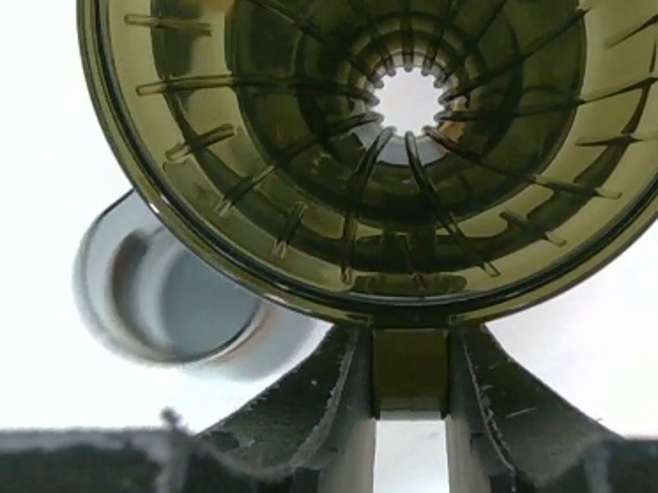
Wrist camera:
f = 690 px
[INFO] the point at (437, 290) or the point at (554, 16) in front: point at (437, 290)
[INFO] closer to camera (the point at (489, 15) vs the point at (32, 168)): point at (489, 15)
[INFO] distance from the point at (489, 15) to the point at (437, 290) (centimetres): 8.0
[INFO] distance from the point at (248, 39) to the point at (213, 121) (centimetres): 2.5
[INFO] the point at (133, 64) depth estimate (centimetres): 12.8
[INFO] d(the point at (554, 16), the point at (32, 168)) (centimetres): 34.2
